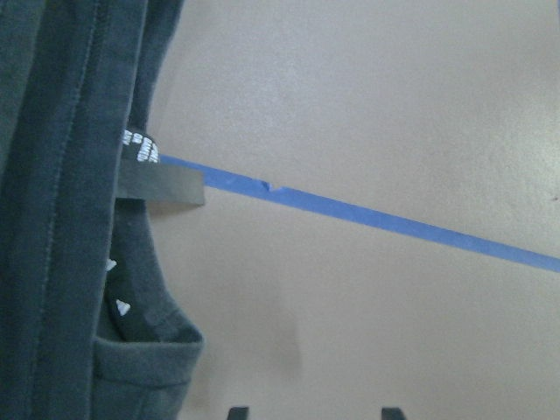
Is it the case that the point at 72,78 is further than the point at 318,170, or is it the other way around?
the point at 318,170

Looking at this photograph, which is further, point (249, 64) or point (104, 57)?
point (249, 64)

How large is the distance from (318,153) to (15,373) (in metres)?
0.167

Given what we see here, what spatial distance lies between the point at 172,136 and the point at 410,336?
16.4 cm

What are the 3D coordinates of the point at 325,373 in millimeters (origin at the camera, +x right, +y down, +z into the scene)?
(22, 80, 196)

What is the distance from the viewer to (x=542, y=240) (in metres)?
0.287

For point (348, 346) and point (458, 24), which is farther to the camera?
point (458, 24)

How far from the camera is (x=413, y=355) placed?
0.220m

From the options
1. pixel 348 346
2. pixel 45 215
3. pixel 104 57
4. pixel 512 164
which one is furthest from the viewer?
pixel 512 164

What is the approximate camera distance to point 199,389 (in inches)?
6.72

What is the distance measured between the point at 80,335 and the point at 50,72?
4.24 inches

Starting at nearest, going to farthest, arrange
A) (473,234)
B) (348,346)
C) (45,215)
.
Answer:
(45,215), (348,346), (473,234)

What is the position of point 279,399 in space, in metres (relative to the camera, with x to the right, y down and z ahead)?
(-0.001, 0.087, 0.184)

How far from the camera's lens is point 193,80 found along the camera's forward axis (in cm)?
20.4

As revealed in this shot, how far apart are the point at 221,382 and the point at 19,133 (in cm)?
13.1

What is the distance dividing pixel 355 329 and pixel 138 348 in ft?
0.356

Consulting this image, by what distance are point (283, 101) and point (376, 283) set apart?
11.2 cm

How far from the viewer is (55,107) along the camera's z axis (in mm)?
165

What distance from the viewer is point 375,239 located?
22.7cm

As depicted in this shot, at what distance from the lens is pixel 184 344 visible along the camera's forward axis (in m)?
0.159

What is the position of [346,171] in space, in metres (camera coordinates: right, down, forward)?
(0.037, -0.021, 0.230)

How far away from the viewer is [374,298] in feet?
0.715

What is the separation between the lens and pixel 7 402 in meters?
0.137
